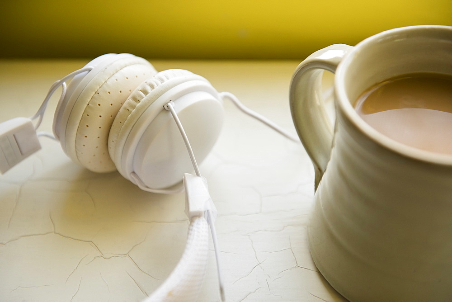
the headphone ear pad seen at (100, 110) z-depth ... 13.2 inches
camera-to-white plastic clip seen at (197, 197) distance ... 12.6 inches
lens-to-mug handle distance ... 13.0 inches
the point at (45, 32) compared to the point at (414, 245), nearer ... the point at (414, 245)
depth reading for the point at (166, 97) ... 13.0 inches
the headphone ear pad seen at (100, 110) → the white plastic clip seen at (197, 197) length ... 3.0 inches
